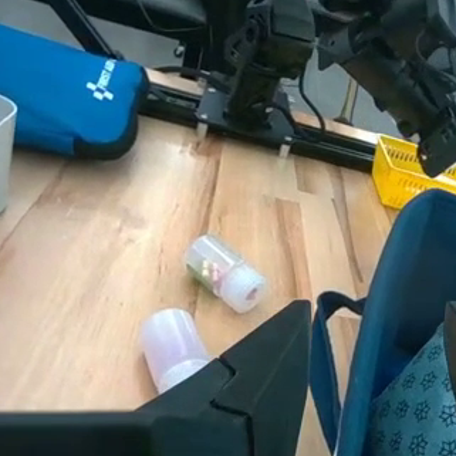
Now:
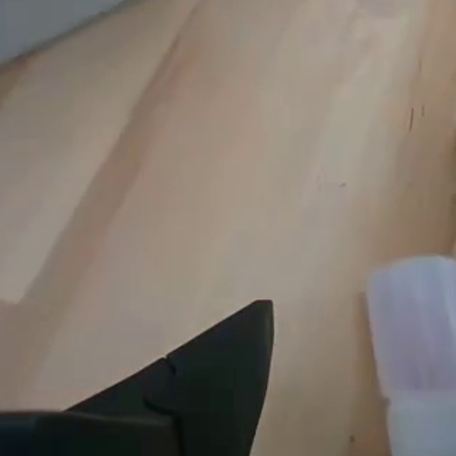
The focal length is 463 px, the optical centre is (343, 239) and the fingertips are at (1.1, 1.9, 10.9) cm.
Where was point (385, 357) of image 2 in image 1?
[156, 362]
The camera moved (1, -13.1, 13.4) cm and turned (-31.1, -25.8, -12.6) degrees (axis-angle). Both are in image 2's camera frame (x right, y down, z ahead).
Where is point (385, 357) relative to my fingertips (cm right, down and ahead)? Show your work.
Same point in image 1: (156, 362)
Lens distortion: small
Without the rotation = (156, 362) rotated by (31.1, 25.8, 12.6) degrees = (383, 83)
Shift in y = 83 - 357 = -274 px
Pixels from centre = 83 - 239 = -156 px
Depth = (focal length * move down - pixels from centre * move ahead) / shift = (463 * (-13.1) - (-156) * 13.4) / (-274) = (-6065.3 - (-2090.4)) / (-274) = -3974.9 / (-274) = 14.5 cm
Right of the camera = (x - centre x) * depth / focal length = (385 - 343) * 14.5 / 463 = 1.3 cm
Down from the camera = (y - centre y) * depth / focal length = (357 - 239) * 14.5 / 463 = 3.7 cm
From the fingertips = (right, down, depth) - fingertips = (1.3, 3.7, 14.5) - (1.1, 1.9, 10.9) = (0.2, 1.8, 3.6) cm
Between the fingers? no
